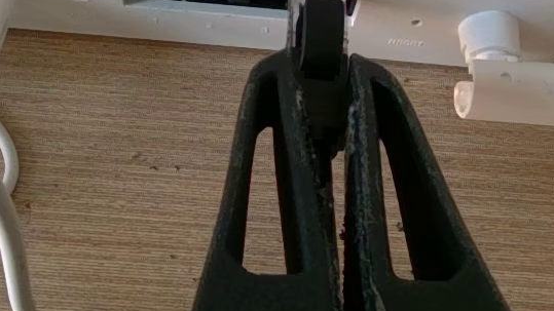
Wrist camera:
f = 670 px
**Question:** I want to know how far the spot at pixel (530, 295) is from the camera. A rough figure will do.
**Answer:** 18 cm

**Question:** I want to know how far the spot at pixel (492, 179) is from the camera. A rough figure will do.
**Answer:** 19 cm

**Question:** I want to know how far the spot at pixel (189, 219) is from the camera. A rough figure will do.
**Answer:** 18 cm

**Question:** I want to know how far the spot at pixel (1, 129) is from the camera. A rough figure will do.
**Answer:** 18 cm

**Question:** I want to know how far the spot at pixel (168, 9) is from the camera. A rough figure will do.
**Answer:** 18 cm

